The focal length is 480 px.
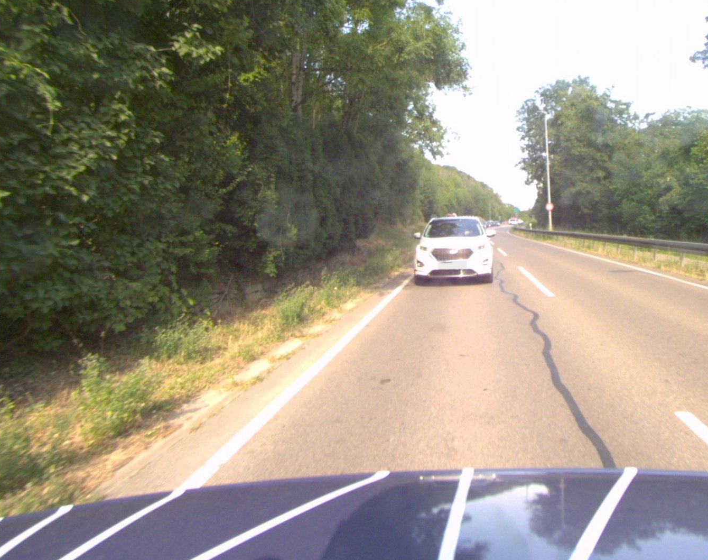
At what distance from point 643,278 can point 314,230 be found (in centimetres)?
848

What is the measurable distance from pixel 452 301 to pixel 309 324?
3.19m

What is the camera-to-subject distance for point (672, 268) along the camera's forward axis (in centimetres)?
1251

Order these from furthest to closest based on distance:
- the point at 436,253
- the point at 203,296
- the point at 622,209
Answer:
the point at 622,209 → the point at 436,253 → the point at 203,296

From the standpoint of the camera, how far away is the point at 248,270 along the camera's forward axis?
8.73m

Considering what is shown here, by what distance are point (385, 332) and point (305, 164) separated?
4082 millimetres

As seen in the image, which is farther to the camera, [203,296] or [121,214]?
[203,296]

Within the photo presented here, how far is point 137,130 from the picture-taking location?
6.51 meters

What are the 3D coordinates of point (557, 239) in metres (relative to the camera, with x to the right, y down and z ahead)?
(14.72, -2.82, 32.42)

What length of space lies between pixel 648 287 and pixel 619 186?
24.2 m

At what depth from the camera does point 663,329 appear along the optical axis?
640 cm

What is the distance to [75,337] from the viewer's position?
5626 millimetres

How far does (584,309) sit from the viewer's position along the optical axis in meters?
8.23

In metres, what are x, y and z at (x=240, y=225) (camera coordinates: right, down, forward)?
(-1.59, -0.85, 7.81)

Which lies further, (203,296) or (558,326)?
(203,296)

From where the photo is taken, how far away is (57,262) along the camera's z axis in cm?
554

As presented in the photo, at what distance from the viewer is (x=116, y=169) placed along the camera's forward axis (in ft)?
18.3

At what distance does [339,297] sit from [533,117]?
2576 inches

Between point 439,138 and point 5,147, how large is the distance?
3363 centimetres

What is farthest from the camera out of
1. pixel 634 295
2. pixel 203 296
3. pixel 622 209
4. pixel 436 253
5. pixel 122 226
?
pixel 622 209

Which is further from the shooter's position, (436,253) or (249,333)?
(436,253)

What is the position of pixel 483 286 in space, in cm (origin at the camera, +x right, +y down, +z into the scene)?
(325, 18, 1163)

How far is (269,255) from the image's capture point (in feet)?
28.1
